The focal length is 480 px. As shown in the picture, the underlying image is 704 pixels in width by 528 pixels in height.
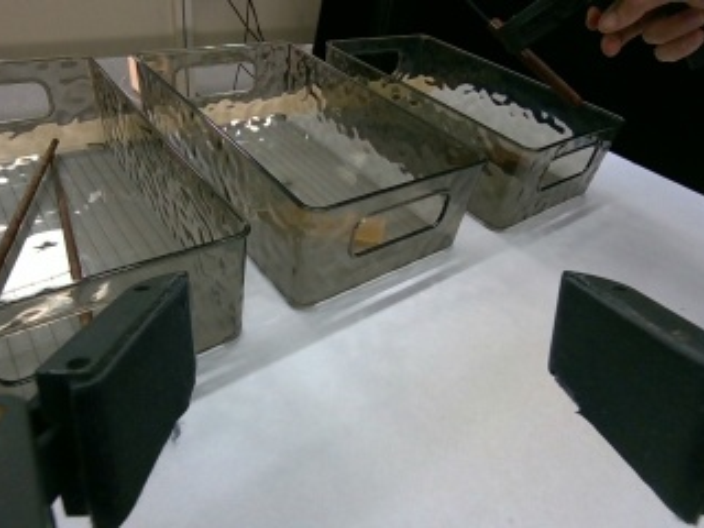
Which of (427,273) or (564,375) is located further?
(427,273)

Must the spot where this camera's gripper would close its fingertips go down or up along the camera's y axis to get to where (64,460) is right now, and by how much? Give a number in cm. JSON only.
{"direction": "down", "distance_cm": 1.8}

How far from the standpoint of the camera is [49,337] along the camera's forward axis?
24.8cm

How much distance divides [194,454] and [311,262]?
116 mm

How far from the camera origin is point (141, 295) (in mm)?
83

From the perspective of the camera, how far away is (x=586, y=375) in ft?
0.30

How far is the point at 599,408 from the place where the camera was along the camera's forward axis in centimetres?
8.9

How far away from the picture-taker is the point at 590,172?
45.5cm

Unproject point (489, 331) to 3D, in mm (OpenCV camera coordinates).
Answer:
(89, 43, 312)

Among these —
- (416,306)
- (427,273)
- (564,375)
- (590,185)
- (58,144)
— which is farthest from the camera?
(590,185)

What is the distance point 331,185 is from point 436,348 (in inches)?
7.28

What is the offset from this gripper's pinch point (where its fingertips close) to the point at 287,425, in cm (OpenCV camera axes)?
(-3.8, 7.3, 12.2)

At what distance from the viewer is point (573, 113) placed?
0.47 m

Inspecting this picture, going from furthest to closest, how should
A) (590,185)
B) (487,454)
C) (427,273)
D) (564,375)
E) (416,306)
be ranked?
(590,185) → (427,273) → (416,306) → (487,454) → (564,375)

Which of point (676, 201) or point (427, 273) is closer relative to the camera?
point (427, 273)

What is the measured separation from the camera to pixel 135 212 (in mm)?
344

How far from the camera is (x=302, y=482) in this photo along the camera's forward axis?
0.705 ft

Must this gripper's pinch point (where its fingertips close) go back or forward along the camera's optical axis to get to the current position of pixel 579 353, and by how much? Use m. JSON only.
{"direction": "back", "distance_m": 0.021}

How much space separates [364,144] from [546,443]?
282mm

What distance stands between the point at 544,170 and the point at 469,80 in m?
0.22

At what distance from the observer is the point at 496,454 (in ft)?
0.80

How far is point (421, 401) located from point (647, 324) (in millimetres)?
194

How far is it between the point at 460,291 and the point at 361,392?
11.7 centimetres

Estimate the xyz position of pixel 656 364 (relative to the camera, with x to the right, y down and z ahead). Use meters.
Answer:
(0.047, 0.016, 0.075)

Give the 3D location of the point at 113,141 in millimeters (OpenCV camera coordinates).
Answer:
(-195, -100, 382)

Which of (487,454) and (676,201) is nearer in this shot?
(487,454)

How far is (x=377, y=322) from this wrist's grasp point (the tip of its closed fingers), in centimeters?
19.1
